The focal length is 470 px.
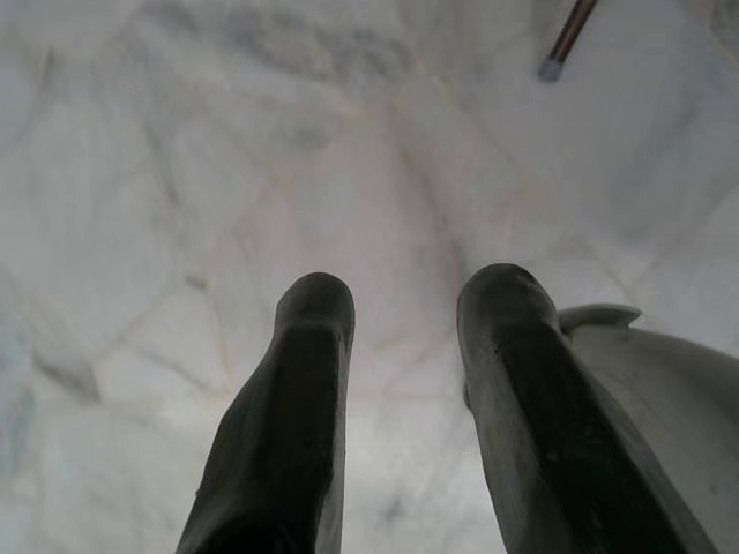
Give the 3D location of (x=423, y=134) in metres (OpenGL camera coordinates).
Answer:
(0.060, 0.172, -0.573)

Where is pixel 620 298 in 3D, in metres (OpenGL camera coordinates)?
(0.297, -0.027, -0.564)

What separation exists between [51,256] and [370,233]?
0.43 metres

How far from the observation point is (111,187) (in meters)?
0.62

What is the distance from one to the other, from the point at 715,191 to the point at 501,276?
0.61 metres

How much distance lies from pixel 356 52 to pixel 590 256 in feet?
1.24

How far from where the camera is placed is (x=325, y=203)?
0.59 metres

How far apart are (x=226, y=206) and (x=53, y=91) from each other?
11.24 inches

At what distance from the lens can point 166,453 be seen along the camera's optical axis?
0.62 meters

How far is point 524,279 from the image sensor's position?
0.09 m

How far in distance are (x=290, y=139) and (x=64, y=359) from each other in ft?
1.39

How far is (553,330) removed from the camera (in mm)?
74

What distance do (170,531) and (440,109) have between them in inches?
25.53

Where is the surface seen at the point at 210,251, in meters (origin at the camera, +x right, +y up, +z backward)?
(-0.208, 0.032, -0.604)

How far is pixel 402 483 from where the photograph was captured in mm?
591

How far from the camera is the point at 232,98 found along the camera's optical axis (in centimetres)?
59.3

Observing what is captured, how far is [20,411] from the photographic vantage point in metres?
0.64

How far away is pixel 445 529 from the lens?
0.59 meters
